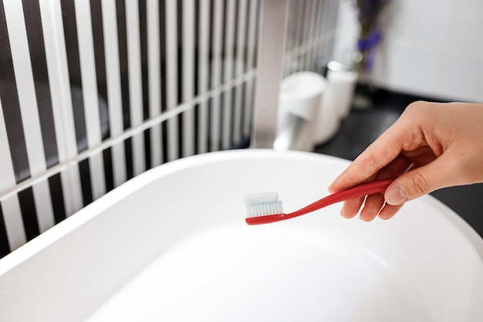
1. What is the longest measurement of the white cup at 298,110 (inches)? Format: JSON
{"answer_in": 4}
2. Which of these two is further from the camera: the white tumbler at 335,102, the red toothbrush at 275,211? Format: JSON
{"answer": "white tumbler"}
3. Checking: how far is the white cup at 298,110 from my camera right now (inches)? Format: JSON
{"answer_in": 37}
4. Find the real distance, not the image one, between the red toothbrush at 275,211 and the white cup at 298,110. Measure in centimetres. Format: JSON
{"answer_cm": 35}
